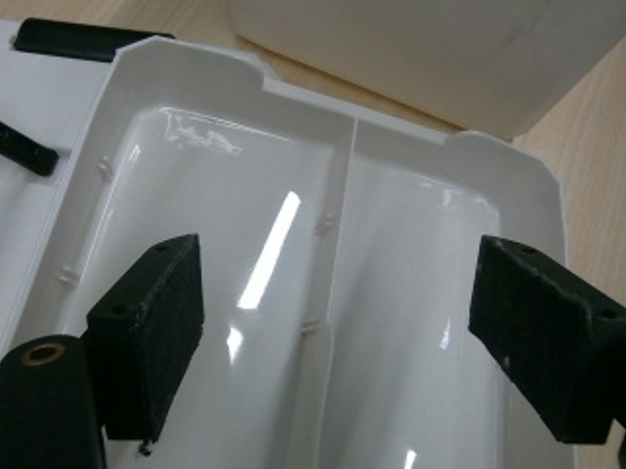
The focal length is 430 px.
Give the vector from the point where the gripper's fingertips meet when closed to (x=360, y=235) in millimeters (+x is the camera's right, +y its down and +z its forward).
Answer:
(14, -7, 68)

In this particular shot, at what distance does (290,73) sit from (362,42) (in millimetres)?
49

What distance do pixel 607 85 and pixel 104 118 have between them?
0.244 metres

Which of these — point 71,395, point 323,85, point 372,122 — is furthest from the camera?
point 323,85

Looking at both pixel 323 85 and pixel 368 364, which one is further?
pixel 323 85

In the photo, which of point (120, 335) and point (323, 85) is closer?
point (120, 335)

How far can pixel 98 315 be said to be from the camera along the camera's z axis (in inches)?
2.61

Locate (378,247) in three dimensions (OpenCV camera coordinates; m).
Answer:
(0.028, 0.005, 0.183)

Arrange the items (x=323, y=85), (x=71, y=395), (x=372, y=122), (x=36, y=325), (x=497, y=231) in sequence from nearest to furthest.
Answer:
(x=71, y=395) < (x=36, y=325) < (x=372, y=122) < (x=497, y=231) < (x=323, y=85)

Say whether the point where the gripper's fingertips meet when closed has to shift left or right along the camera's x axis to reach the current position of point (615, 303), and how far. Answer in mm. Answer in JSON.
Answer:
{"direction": "right", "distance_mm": 44}

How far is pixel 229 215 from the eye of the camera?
0.165 metres

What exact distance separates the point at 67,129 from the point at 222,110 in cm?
6.6

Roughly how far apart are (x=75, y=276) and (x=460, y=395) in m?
0.149

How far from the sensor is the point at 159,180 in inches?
6.50

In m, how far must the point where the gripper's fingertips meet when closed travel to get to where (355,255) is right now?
0.066

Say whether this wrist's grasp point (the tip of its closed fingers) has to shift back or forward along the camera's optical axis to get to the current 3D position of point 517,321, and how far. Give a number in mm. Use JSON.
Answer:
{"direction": "back", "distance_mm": 28}

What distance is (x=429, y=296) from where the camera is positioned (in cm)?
18.1

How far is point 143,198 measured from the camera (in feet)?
0.531

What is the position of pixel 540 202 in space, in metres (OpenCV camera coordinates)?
(0.091, -0.013, 0.172)

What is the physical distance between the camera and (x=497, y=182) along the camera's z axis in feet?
0.601

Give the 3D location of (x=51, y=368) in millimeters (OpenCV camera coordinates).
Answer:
(-38, 20, 61)

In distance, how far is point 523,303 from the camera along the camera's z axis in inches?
3.32

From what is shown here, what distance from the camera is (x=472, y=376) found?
173mm

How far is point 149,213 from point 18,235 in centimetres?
5.1

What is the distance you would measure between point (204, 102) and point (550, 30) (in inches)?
4.93

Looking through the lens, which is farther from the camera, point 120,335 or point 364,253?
point 364,253

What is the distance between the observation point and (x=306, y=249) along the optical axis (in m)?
0.169
